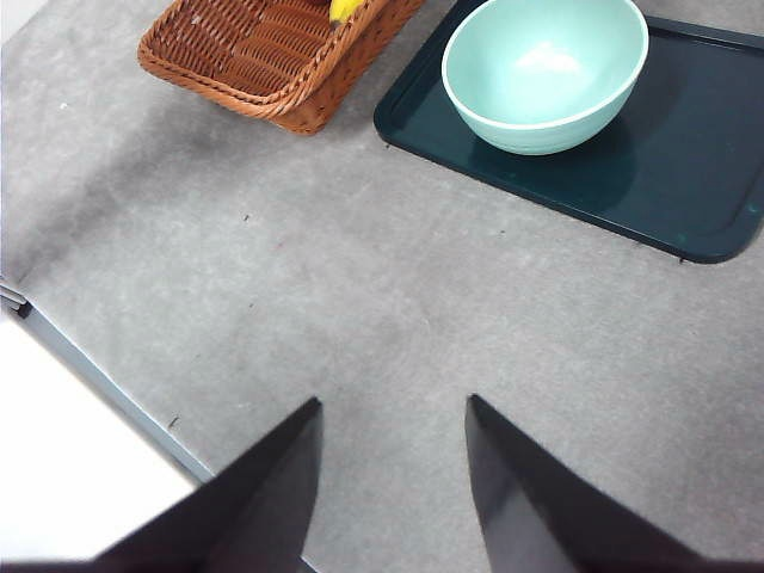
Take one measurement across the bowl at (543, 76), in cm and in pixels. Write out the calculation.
Physical size ≈ 11.1 cm
Edge pixels: (442, 77), (638, 77)
Size in the image = 638 − 442 = 196 px
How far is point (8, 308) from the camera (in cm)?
45.3
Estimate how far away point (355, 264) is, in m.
0.367
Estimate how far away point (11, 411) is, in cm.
40.1
